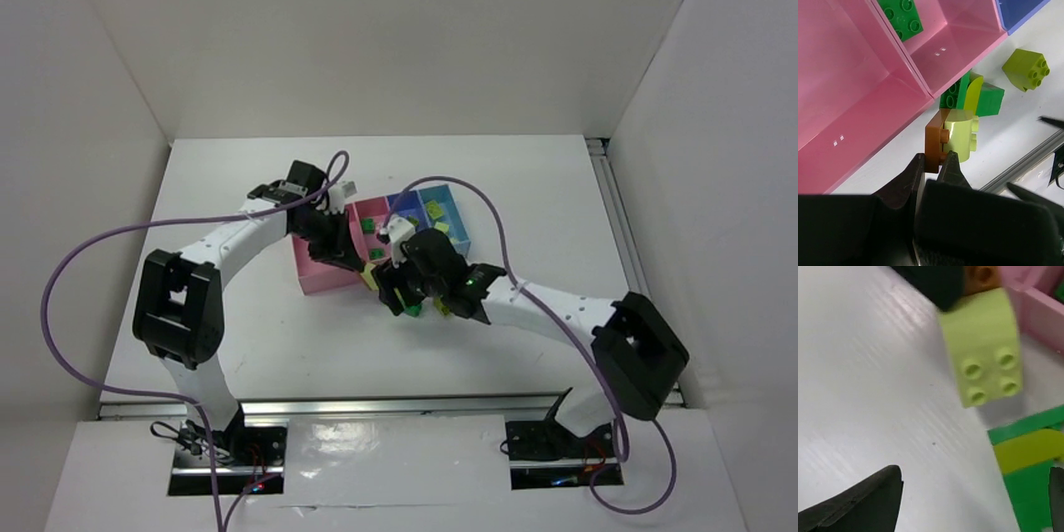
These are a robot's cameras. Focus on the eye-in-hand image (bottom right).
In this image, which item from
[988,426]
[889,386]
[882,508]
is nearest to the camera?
[882,508]

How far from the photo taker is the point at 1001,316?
156 millimetres

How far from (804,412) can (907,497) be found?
9.9cm

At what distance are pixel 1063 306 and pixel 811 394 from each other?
0.191 m

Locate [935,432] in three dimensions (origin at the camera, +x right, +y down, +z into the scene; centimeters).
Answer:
(0.3, 2.4, 25.5)

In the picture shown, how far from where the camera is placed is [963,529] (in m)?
0.243

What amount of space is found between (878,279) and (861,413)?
0.098m

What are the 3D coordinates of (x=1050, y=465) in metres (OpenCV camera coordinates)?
(0.071, 0.039, 0.204)

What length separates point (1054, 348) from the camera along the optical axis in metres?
0.235

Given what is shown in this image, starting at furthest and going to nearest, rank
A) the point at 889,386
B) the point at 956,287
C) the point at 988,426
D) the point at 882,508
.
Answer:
the point at 889,386 → the point at 988,426 → the point at 956,287 → the point at 882,508

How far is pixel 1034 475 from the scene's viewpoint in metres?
0.206

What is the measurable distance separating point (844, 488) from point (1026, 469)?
134mm

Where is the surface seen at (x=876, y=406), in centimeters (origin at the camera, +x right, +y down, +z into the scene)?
(-3.8, 0.6, 26.7)

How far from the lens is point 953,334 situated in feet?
0.512

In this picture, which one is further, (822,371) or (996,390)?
(822,371)

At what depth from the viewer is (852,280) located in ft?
0.924

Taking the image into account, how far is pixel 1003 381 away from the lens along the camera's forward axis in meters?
0.165

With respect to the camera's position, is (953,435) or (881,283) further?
(881,283)

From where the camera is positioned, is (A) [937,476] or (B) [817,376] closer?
(A) [937,476]

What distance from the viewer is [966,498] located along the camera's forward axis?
0.245 m

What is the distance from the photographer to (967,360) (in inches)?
6.21

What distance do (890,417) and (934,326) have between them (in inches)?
2.82
